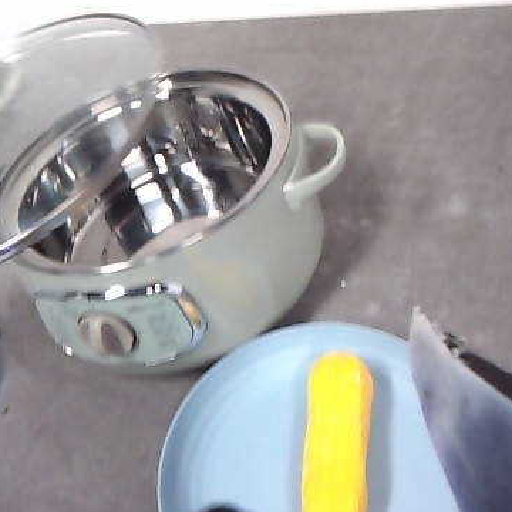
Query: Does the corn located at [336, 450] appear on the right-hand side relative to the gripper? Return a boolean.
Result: True
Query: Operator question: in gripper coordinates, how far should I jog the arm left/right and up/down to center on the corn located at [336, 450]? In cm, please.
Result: Right by 7 cm, down by 19 cm
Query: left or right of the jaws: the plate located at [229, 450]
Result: Right
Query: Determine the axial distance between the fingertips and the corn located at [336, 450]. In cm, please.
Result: 19 cm
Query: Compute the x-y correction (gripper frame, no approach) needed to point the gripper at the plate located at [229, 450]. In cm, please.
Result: Right by 1 cm, down by 23 cm
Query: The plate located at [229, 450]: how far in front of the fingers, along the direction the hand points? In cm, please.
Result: 24 cm
